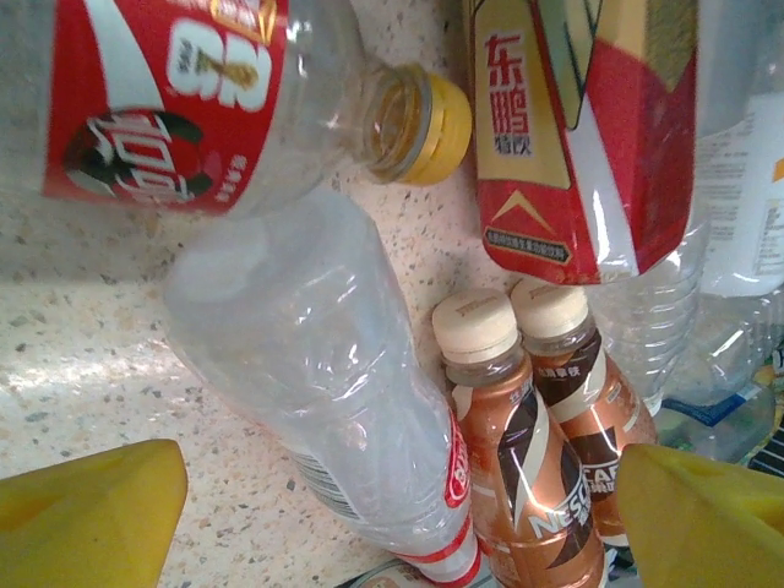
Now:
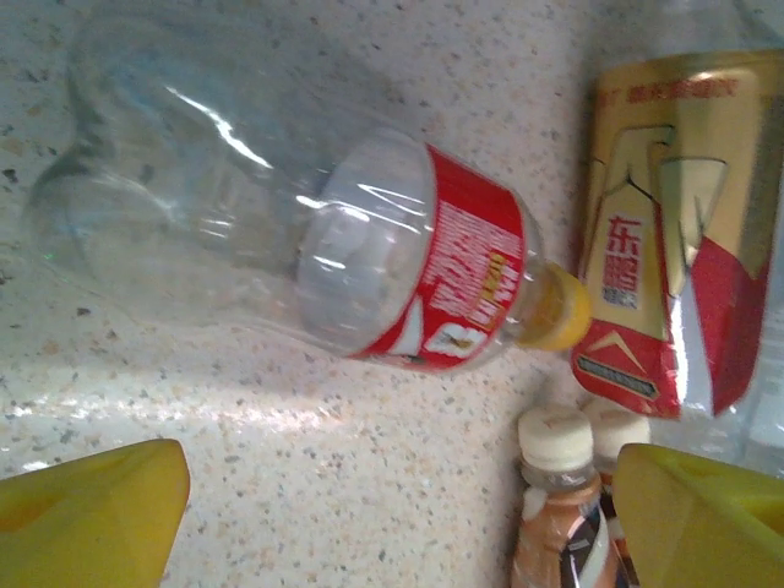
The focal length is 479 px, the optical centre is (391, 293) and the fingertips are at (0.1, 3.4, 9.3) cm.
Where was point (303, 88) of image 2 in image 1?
out of view
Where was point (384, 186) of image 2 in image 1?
out of view
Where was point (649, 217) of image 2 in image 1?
[528, 25]
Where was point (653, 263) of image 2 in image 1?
[542, 90]
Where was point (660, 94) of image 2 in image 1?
out of view
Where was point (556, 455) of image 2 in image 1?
[475, 344]
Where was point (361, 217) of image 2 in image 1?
out of view
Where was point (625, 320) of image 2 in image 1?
[523, 172]
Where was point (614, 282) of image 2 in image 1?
[504, 127]
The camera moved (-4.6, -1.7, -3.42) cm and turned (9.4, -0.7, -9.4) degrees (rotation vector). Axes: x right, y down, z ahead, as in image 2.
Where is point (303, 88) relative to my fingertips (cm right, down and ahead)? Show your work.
Match in image 1: out of view, so can't triangulate
Depth ≈ 13.9 cm
Right of the camera = (x − centre x) × depth / focal length = (303 − 391) × 13.9 / 479 = -2.6 cm
Down from the camera = (y − centre y) × depth / focal length = (88 − 293) × 13.9 / 479 = -5.9 cm
Offset = (right, down, depth) − fingertips = (-2.6, -5.9, 13.9) − (0.1, 3.4, 9.3) = (-2.7, -9.3, 4.6) cm
Between the fingers? no
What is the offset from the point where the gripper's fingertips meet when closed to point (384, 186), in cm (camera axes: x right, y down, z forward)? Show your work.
Match in image 1: out of view, so can't triangulate
Depth ≈ 9.6 cm
Right of the camera = (x − centre x) × depth / focal length = (384 − 391) × 9.6 / 479 = -0.1 cm
Down from the camera = (y − centre y) × depth / focal length = (186 − 293) × 9.6 / 479 = -2.1 cm
Offset = (right, down, depth) − fingertips = (-0.1, -2.1, 9.6) − (0.1, 3.4, 9.3) = (-0.2, -5.5, 0.3) cm
Between the fingers? no
